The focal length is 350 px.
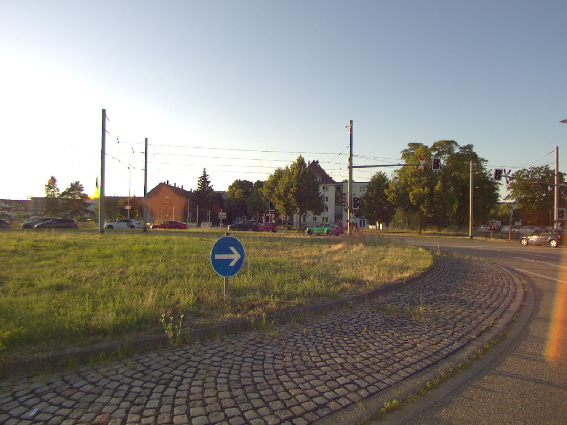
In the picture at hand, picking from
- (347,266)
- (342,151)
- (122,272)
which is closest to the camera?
(122,272)

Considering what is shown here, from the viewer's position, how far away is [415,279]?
8048 mm

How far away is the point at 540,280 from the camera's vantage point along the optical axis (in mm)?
9039

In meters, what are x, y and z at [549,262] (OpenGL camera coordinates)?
(9.78, -1.79, -13.34)

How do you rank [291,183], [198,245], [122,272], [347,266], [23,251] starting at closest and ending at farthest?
[122,272], [347,266], [23,251], [198,245], [291,183]

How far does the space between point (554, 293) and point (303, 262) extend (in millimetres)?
5326

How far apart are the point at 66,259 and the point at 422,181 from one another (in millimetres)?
44321

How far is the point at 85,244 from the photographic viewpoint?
1128 centimetres

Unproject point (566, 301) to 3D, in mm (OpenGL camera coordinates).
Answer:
(5284, -1593, -6772)

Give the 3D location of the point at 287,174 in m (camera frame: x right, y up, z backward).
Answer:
(0.59, 6.04, -57.89)

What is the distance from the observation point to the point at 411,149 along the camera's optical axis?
54298mm

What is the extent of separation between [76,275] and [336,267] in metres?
5.86

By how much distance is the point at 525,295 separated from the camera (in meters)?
7.13

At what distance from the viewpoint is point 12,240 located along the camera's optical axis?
11.2 metres

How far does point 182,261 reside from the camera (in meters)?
8.22

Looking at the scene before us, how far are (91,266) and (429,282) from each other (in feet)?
24.2

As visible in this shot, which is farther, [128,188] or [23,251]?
[128,188]

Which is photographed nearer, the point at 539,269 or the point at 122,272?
the point at 122,272

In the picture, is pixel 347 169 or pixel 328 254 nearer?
pixel 328 254

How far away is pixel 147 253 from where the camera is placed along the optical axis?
9.55 m

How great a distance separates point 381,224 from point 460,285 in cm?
6502

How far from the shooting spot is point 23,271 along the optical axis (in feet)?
21.0

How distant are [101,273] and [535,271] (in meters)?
11.9
